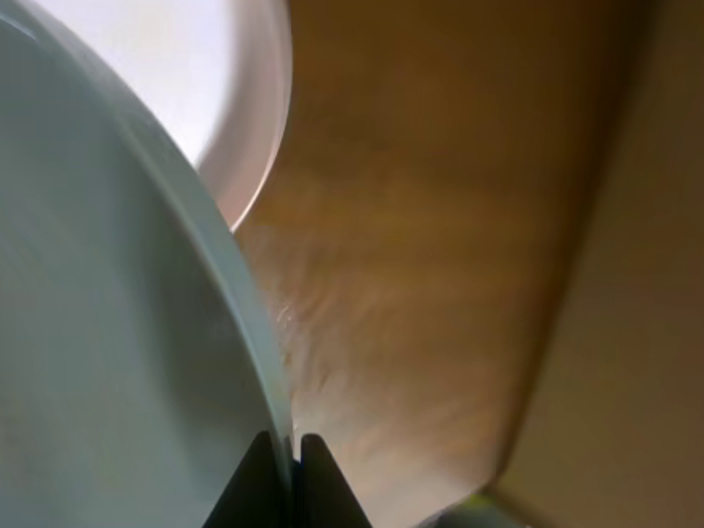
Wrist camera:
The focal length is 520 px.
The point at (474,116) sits 0.418m from the camera.
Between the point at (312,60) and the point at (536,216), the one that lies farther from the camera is the point at (536,216).
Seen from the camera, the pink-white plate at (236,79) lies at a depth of 0.226m.
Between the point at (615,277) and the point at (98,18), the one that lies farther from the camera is the point at (615,277).
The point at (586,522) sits 0.658m from the camera.
